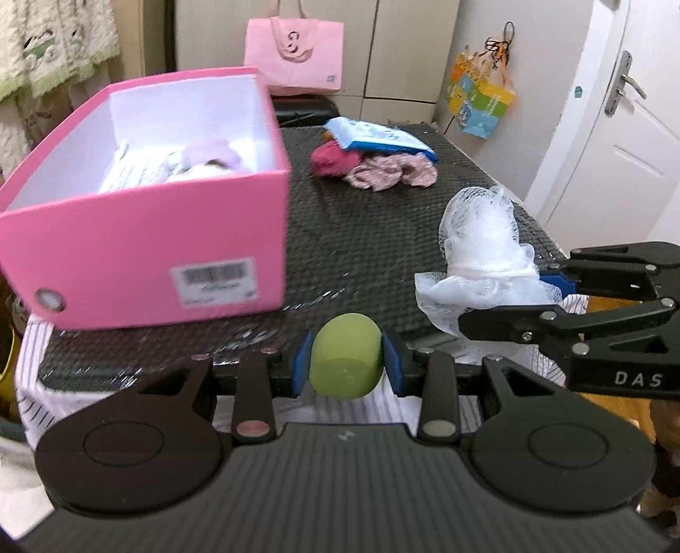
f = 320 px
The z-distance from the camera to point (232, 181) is 13.7 centimeters.
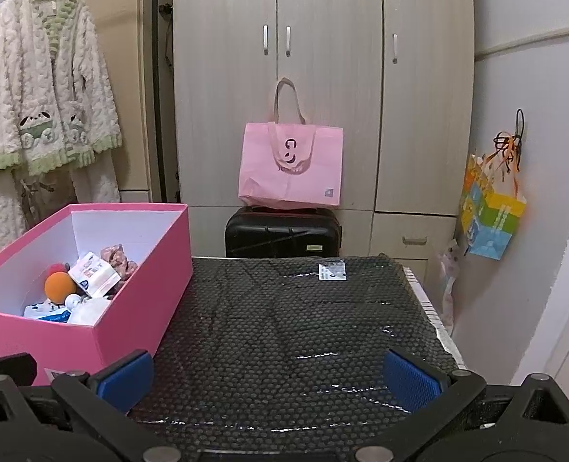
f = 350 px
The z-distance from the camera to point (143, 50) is 118.0 centimeters.
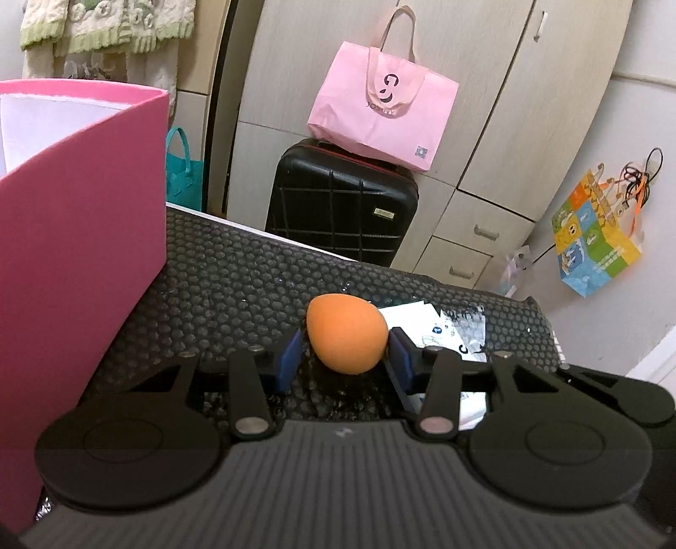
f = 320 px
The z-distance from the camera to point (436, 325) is 18.2 centimeters.
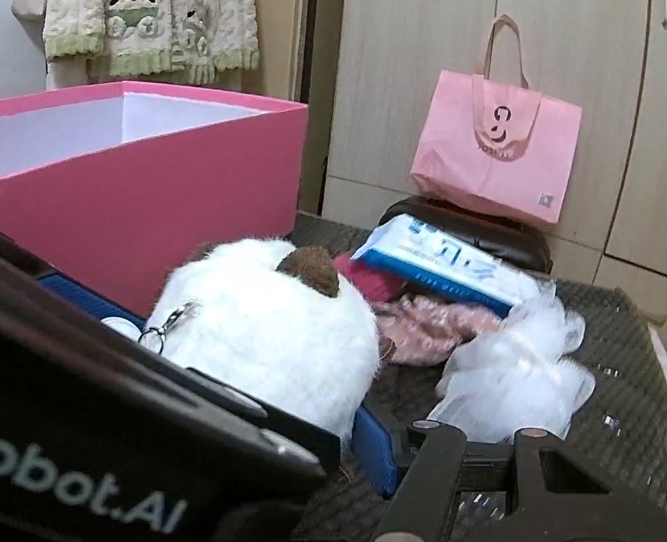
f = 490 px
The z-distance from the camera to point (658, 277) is 98.7 centimeters.
